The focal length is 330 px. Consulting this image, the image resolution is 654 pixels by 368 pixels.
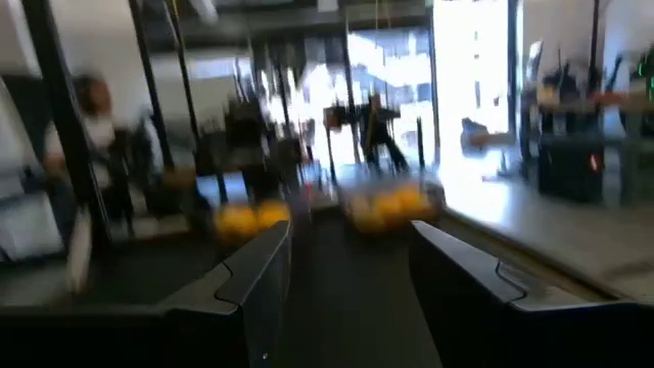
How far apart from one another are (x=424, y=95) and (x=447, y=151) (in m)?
0.737

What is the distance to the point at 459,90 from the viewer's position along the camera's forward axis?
3.880 meters

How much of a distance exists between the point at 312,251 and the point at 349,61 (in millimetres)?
3342

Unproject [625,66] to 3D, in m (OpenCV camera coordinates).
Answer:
(2.742, -1.071, 3.002)

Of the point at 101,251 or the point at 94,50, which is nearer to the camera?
the point at 101,251

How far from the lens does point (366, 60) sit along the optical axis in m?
3.662

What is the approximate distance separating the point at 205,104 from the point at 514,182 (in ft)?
11.490

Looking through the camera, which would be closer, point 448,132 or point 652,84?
point 652,84

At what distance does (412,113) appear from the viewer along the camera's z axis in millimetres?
3895

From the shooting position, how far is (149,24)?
9.557 ft

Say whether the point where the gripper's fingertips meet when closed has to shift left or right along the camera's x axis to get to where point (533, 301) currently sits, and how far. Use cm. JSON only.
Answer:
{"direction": "right", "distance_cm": 2.7}

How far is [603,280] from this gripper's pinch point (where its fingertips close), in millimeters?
454

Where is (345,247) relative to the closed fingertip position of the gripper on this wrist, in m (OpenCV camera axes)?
(0.028, 0.102, 0.525)

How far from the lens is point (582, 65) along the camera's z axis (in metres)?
3.246

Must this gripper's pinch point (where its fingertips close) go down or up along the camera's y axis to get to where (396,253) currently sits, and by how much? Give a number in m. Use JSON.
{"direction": "down", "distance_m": 0.102}

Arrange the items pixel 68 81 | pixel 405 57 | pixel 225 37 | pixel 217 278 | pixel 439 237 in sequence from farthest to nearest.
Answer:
pixel 405 57, pixel 225 37, pixel 68 81, pixel 439 237, pixel 217 278

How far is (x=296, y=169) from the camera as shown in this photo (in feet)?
2.000

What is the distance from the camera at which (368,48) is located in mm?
3644

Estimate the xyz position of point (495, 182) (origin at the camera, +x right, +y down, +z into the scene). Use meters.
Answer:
(2.006, -0.023, 3.911)

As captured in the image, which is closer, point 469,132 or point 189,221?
point 189,221

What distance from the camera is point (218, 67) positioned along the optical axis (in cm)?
329.4

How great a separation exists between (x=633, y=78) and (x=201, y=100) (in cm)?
396.9

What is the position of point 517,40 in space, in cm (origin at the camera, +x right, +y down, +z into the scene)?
(211.3, -158.3, 361.7)

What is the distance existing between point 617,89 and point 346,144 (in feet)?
8.582

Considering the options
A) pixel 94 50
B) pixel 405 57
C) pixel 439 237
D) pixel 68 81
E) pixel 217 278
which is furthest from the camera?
pixel 405 57

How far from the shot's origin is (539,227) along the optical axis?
2.708 metres

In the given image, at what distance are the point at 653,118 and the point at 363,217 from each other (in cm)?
346.4
